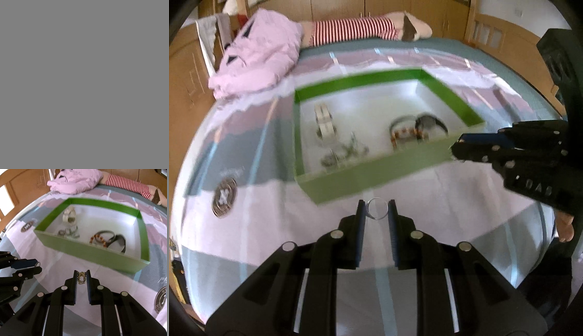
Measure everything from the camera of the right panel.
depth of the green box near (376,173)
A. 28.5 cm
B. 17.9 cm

B.

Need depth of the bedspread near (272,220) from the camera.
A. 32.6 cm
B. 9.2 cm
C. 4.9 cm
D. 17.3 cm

D.

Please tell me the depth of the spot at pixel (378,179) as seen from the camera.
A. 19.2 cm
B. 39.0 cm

A.

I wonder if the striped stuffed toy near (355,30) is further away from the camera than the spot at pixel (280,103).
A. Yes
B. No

A.

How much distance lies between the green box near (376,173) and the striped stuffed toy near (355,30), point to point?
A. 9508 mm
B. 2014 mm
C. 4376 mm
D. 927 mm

D.

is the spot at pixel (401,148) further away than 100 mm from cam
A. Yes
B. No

A.

